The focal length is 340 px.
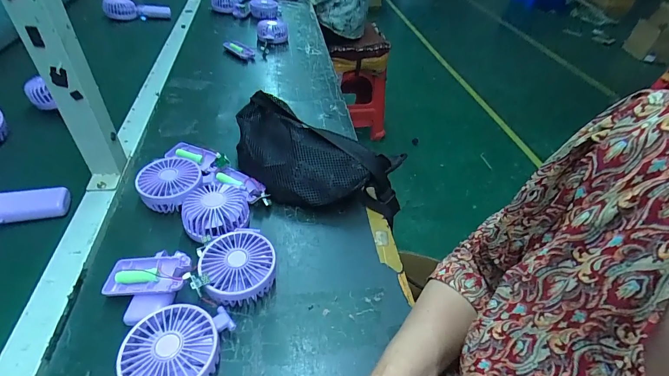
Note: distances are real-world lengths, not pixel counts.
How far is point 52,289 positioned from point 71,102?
23.4cm

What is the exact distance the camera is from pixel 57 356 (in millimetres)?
347

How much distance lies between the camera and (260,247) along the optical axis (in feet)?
1.358

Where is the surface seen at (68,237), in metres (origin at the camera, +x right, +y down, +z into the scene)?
(-0.349, 0.065, 0.444)

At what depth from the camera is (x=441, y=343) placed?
12.27 inches

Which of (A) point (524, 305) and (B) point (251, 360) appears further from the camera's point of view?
(B) point (251, 360)

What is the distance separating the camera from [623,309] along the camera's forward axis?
181 mm

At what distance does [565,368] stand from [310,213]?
363 millimetres

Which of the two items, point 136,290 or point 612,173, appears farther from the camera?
point 136,290

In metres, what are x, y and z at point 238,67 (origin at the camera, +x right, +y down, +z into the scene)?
(-0.238, -0.300, 0.839)

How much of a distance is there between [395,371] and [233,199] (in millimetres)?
304

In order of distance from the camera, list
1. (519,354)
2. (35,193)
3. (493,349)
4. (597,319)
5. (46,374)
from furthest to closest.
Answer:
(35,193) > (46,374) > (493,349) > (519,354) > (597,319)

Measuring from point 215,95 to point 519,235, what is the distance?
26.08 inches

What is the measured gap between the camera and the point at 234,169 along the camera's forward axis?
0.550 m

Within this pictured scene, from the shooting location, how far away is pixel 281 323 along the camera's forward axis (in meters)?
0.386

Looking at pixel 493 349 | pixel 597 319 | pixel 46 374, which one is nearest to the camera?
pixel 597 319

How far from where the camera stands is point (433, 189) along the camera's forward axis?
1.744 meters

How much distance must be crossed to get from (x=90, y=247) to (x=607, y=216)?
1.765 ft

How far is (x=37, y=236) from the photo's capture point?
0.469 meters

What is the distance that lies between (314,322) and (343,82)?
1.535m

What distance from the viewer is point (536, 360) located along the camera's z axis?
0.713 ft

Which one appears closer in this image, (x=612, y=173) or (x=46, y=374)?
(x=612, y=173)

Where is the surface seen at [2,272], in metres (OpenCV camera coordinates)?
(-0.445, 0.113, 0.452)
